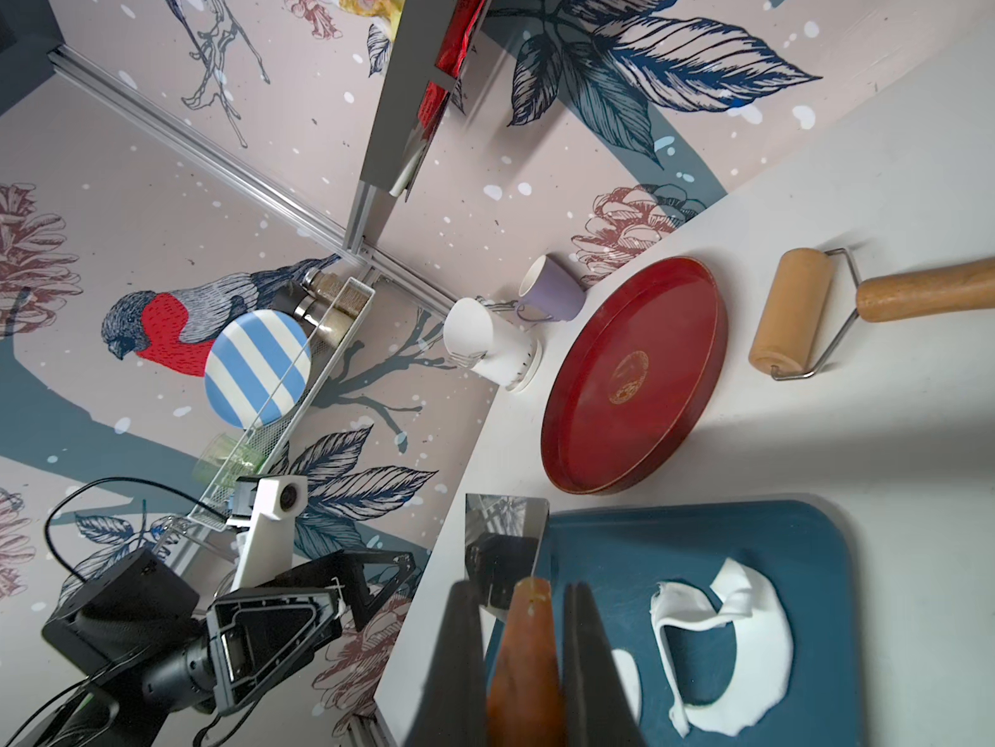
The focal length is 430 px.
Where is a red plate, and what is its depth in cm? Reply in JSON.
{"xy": [637, 378], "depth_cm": 51.7}
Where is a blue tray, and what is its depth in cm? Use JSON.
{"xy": [620, 550], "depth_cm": 39.8}
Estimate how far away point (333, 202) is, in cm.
84.9
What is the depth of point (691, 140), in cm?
54.0
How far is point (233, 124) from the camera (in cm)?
76.9
